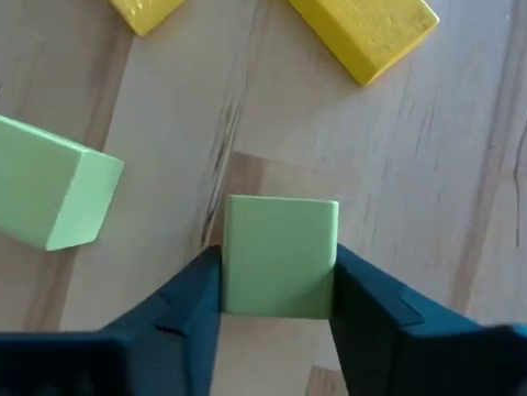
**How wide is the light green block located at (281, 255), for grasping purposes?**
About 2.9 centimetres.

**What depth does the camera see the light green block located at (281, 255) at?**
About 9.1 centimetres.

